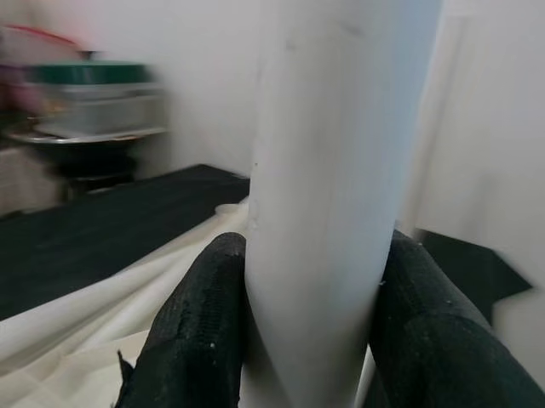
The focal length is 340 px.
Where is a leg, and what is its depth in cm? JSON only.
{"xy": [331, 169], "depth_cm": 5.8}
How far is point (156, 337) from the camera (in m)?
0.060
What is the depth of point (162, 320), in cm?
6.3
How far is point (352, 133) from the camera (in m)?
0.056
